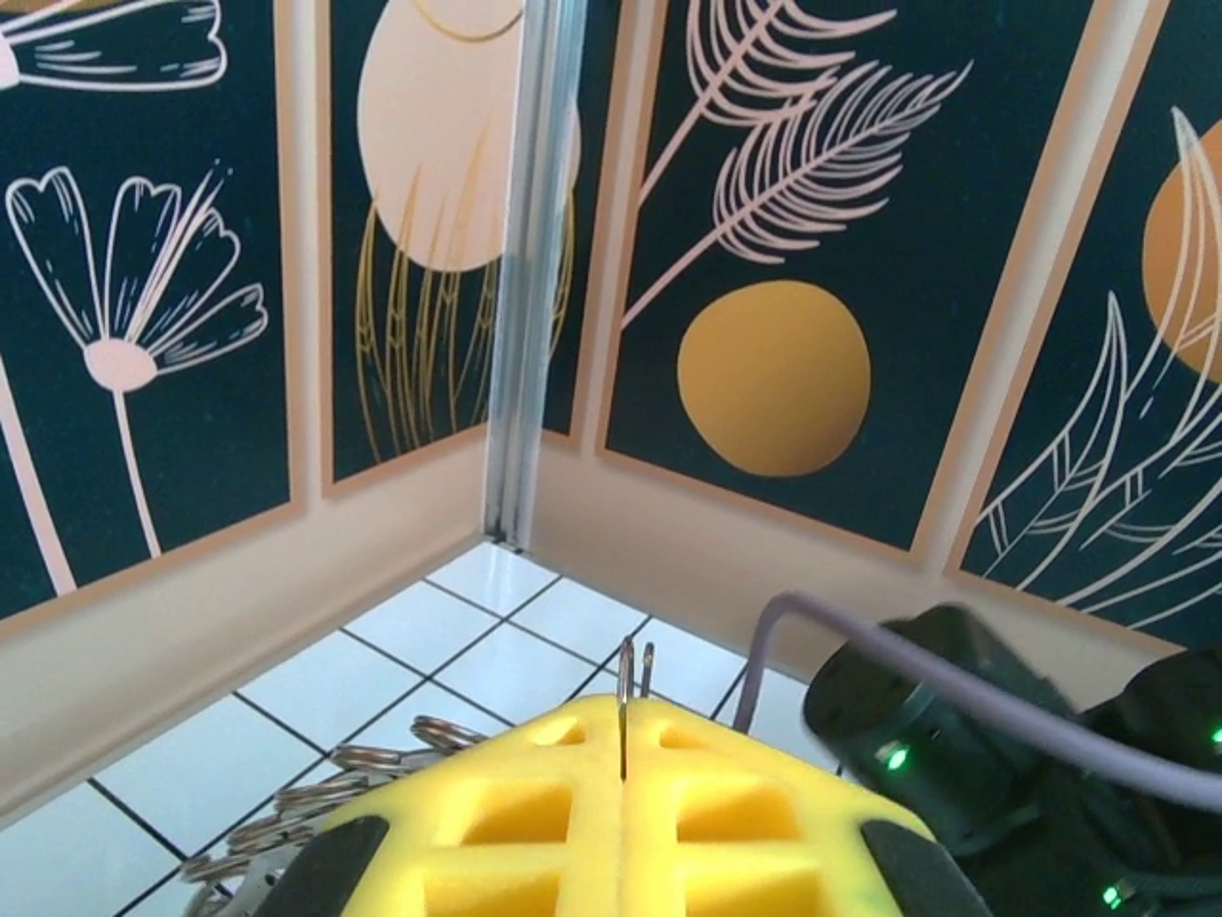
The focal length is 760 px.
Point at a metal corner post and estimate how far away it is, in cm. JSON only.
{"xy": [554, 77], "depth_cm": 66.2}
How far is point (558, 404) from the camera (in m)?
0.794
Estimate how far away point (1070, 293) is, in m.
0.545
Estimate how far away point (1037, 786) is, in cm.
24.3
